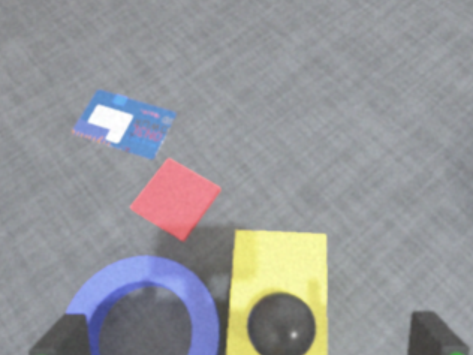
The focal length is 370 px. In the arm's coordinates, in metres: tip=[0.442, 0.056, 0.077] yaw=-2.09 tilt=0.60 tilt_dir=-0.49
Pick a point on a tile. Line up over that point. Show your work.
Tile: at (175, 199)
Spot straight below the gripper: (253, 343)
Error right in the picture ≈ -0.066 m
Error up in the picture ≈ 0.118 m
Picture right, in the arm's axes = (cos(yaw), sin(yaw)) = (cos(-2.09), sin(-2.09)) = (-0.496, -0.868)
Picture up, in the arm's axes = (-sin(yaw), cos(yaw)) = (0.868, -0.496)
Move = error right × picture right + error up × picture up = -0.066 × (-0.496, -0.868) + 0.118 × (0.868, -0.496) = (0.135, -0.001) m
Goal = tip + move = (0.442, 0.056) + (0.135, -0.001) = (0.577, 0.055) m
Length of the move = √(0.135² + (-0.001)²) = 0.135 m
Already lined up (within 0.02 m)? 0.135 ≥ 0.02, so no
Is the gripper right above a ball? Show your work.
Ball: at (282, 327)
Spot straight below the gripper: (253, 343)
Error right in the picture ≈ 0.015 m
Error up in the picture ≈ 0.008 m
Picture right, in the arm's axes = (cos(yaw), sin(yaw)) = (cos(-2.09), sin(-2.09)) = (-0.496, -0.868)
Picture up, in the arm's axes = (-sin(yaw), cos(yaw)) = (0.868, -0.496)
Move = error right × picture right + error up × picture up = 0.015 × (-0.496, -0.868) + 0.008 × (0.868, -0.496) = (0.000, -0.017) m
Goal = tip + move = (0.442, 0.056) + (0.000, -0.017) = (0.442, 0.039) m
Length of the move = √(0.000² + (-0.017)²) = 0.017 m
Lined up (within 0.02 m)? 0.017 < 0.02, so yes
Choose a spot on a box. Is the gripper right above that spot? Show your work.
Box: at (271, 271)
Spot straight below the gripper: (253, 343)
Error right in the picture ≈ 0.012 m
Error up in the picture ≈ 0.045 m
Picture right, in the arm's axes = (cos(yaw), sin(yaw)) = (cos(-2.09), sin(-2.09)) = (-0.496, -0.868)
Picture up, in the arm's axes = (-sin(yaw), cos(yaw)) = (0.868, -0.496)
Move = error right × picture right + error up × picture up = 0.012 × (-0.496, -0.868) + 0.045 × (0.868, -0.496) = (0.033, -0.033) m
Goal = tip + move = (0.442, 0.056) + (0.033, -0.033) = (0.475, 0.023) m
Length of the move = √(0.033² + (-0.033)²) = 0.047 m
Lined up (within 0.02 m)? 0.047 ≥ 0.02, so no
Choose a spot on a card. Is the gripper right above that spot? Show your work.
Card: at (124, 123)
Spot straight below the gripper: (253, 343)
Error right in the picture ≈ -0.120 m
Error up in the picture ≈ 0.198 m
Picture right, in the arm's axes = (cos(yaw), sin(yaw)) = (cos(-2.09), sin(-2.09)) = (-0.496, -0.868)
Picture up, in the arm's axes = (-sin(yaw), cos(yaw)) = (0.868, -0.496)
Move = error right × picture right + error up × picture up = -0.120 × (-0.496, -0.868) + 0.198 × (0.868, -0.496) = (0.231, 0.006) m
Goal = tip + move = (0.442, 0.056) + (0.231, 0.006) = (0.673, 0.062) m
Length of the move = √(0.231² + 0.006²) = 0.231 m
Lined up (within 0.02 m)? 0.231 ≥ 0.02, so no
